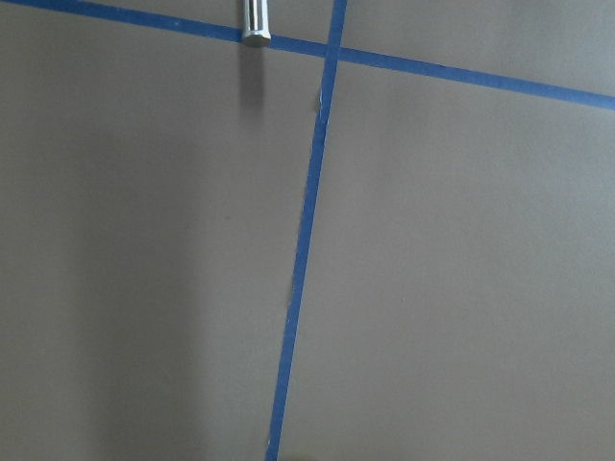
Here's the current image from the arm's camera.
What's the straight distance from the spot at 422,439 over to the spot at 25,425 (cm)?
32.4 centimeters
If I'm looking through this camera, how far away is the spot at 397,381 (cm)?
37.6 centimeters
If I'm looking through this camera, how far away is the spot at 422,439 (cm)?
38.4 centimeters
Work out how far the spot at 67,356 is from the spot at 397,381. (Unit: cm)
26.6 centimeters
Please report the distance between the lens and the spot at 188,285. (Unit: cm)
35.0 centimeters
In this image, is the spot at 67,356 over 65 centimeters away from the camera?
No
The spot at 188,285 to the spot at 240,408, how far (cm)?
11.1 centimeters
